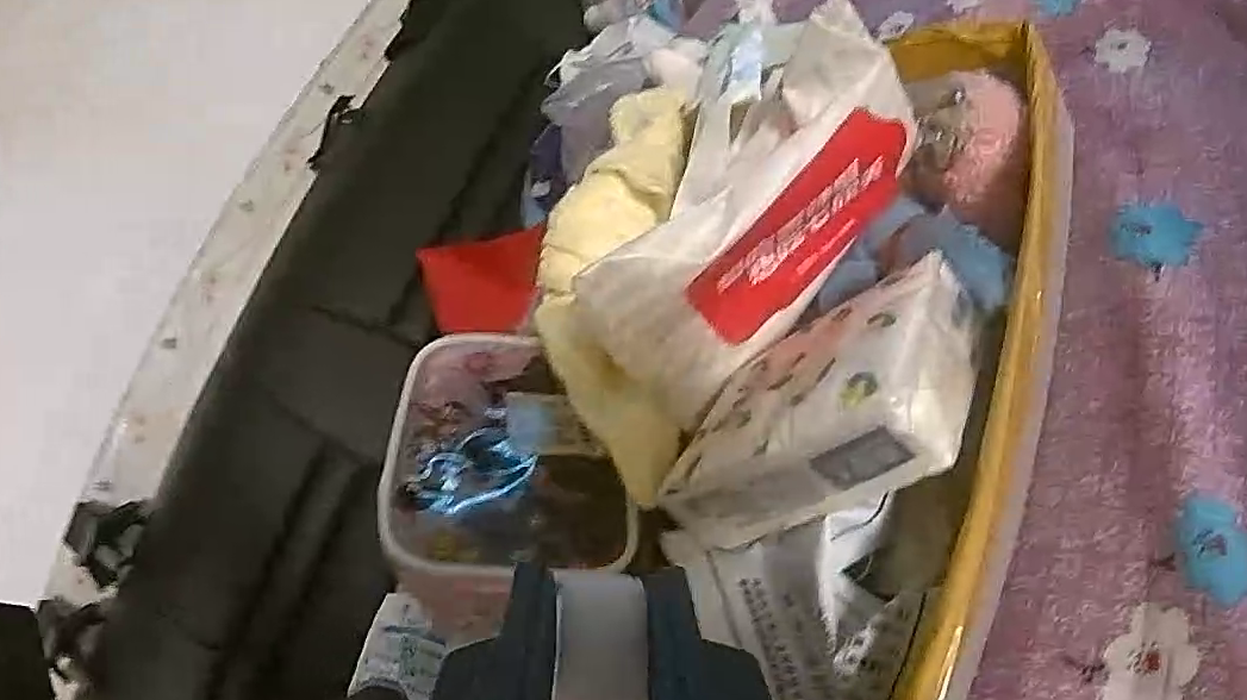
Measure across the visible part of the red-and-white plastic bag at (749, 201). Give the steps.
Physical size ≈ 5.1 cm
Opposite edges: (691, 157), (833, 265)
Size in pixels = √((833 − 691)² + (265 − 157)²) = 178 px
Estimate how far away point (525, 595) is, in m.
0.106
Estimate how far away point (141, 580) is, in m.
1.008
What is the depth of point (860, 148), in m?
0.176
